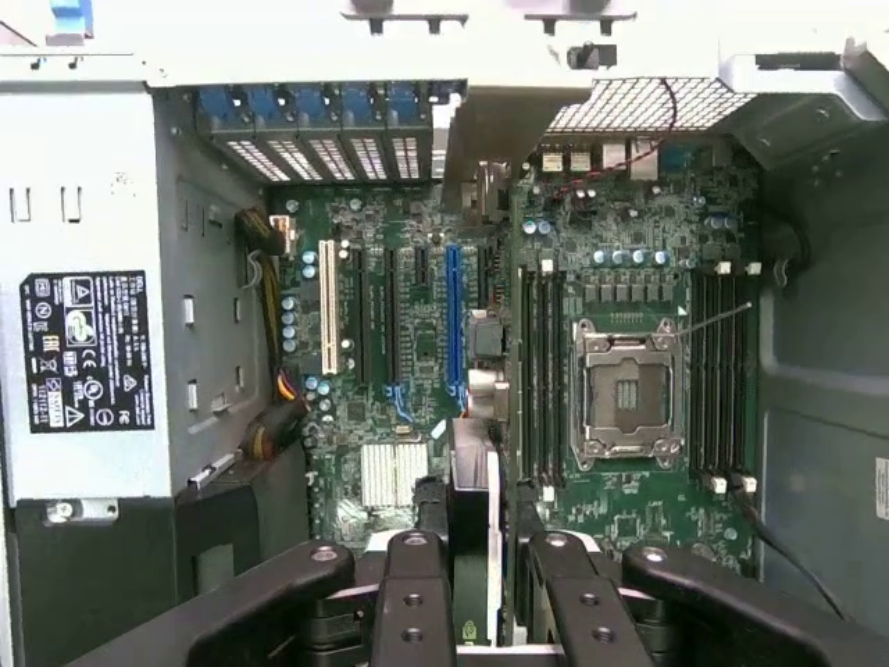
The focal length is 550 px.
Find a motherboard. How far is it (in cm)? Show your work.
Location: (402, 460)
Edges: (283, 362), (754, 355)
Size in pixels = √((754 − 283)² + (362 − 355)²) = 471 px
True size ≈ 31.5 cm
Depth = focal length × true size ÷ size in pixels = 550 × 31.5 ÷ 471 = 36.8 cm
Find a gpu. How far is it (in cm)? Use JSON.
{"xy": [471, 487], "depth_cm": 12.2}
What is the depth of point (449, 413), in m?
0.364
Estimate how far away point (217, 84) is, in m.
0.211
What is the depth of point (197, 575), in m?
0.231
